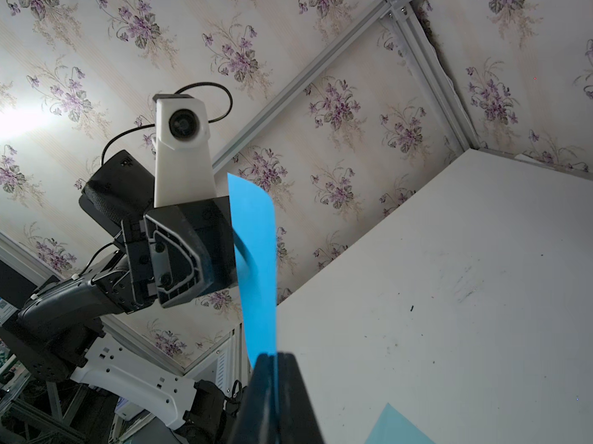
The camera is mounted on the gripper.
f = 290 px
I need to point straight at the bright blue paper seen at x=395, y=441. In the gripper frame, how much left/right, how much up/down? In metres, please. 0.172 m to the right / 0.360 m down
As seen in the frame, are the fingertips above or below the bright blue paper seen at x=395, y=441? above
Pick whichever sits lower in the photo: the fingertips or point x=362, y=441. point x=362, y=441
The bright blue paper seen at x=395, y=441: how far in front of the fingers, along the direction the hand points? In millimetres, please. around 155 mm
